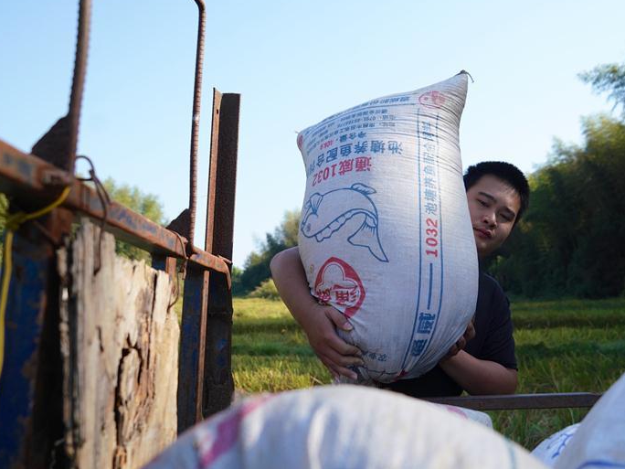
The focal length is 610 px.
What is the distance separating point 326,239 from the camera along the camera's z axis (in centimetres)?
167

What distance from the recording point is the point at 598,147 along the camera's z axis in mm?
16521

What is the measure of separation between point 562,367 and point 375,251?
3338 mm

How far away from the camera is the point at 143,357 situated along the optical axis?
1078 millimetres

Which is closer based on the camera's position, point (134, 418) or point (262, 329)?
point (134, 418)

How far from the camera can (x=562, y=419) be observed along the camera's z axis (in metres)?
2.92

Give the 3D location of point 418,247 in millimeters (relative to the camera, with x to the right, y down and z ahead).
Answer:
(277, 34, 1601)

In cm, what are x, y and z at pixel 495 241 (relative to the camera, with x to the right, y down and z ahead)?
(62, 2, 204)

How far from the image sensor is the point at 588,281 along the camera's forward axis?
18542 millimetres

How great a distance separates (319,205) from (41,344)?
1.04 metres

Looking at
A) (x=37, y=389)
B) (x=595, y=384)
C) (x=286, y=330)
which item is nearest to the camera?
(x=37, y=389)

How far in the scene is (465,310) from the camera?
168cm

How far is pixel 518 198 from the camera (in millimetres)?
2101

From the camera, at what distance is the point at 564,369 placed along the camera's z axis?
4.25m

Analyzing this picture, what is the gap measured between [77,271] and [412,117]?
1198mm

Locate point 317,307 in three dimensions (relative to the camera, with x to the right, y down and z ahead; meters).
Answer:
(0.01, 0.20, 1.68)

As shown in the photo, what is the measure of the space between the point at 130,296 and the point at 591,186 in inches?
709

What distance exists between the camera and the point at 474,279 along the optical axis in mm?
1713

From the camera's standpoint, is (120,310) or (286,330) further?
(286,330)

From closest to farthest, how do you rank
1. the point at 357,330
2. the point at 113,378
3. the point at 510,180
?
the point at 113,378, the point at 357,330, the point at 510,180

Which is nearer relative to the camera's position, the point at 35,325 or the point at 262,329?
the point at 35,325

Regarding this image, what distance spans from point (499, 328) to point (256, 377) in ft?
7.34

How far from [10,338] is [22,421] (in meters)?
0.10
